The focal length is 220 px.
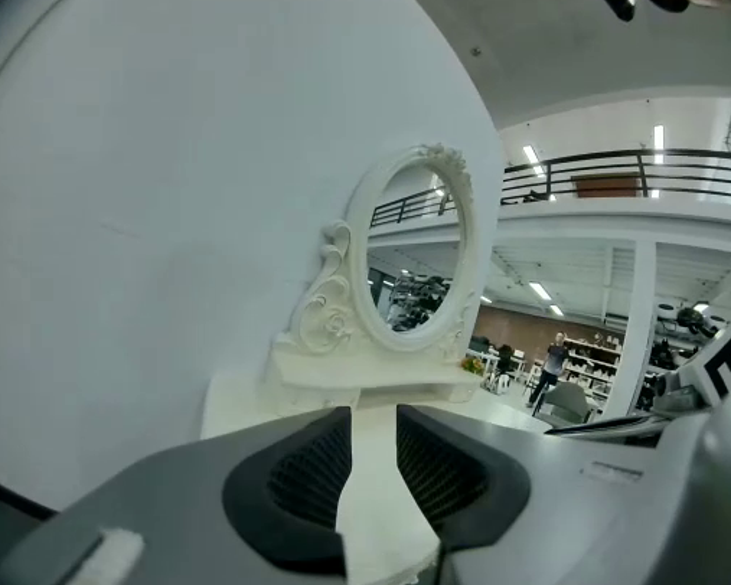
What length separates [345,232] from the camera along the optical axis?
0.50 metres

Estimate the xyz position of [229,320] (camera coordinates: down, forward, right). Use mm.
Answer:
(59, 428, -292)

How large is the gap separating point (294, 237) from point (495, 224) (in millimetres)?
941

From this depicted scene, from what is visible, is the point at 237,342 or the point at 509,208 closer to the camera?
the point at 237,342

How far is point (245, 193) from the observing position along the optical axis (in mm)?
412

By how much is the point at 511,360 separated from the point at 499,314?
1.08 m

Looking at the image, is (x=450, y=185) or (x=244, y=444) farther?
(x=450, y=185)

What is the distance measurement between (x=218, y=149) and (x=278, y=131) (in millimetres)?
140

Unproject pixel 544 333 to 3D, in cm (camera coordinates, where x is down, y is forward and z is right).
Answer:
(88.9, 389.9, 393.5)

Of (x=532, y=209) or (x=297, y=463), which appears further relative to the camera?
(x=532, y=209)

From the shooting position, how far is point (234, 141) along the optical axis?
0.38m

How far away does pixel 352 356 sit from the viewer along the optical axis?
1.844 feet

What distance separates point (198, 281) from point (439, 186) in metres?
0.79

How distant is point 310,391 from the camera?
382 mm

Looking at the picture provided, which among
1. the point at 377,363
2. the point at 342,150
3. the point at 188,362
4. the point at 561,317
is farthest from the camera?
the point at 561,317

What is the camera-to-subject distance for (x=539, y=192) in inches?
99.77

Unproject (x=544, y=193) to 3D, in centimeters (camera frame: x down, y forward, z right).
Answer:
(-139.0, 232.3, 243.6)

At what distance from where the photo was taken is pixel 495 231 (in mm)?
946

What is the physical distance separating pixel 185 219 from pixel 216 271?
0.12m

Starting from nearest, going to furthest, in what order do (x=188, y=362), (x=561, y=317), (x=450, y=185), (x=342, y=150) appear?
(x=188, y=362)
(x=342, y=150)
(x=450, y=185)
(x=561, y=317)

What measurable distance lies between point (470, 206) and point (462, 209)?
0.113 feet

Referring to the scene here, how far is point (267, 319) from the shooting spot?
0.47 metres

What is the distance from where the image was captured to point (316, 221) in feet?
1.65
